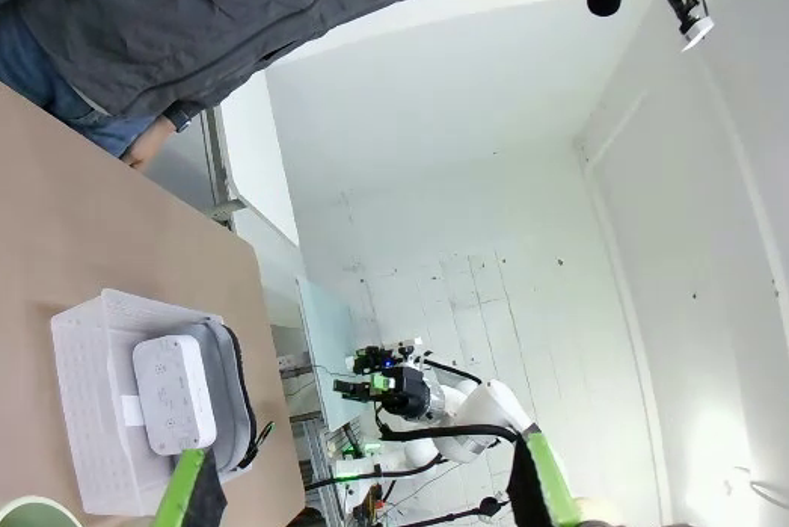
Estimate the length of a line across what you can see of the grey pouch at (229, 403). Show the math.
Real size ≈ 18.4 cm
Opposite edges: (202, 322), (250, 462)
Size in the image = √((250 - 202)² + (462 - 322)²) = 148 px
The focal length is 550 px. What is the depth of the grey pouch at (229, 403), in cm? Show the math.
Depth = focal length × real size / size in the image = 550 × 18.4 / 148 = 68.4 cm
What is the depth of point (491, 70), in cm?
261.5
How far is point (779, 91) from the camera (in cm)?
138.6
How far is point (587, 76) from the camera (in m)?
2.72
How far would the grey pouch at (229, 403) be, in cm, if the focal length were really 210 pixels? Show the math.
Depth = focal length × real size / size in the image = 210 × 18.4 / 148 = 26.1 cm
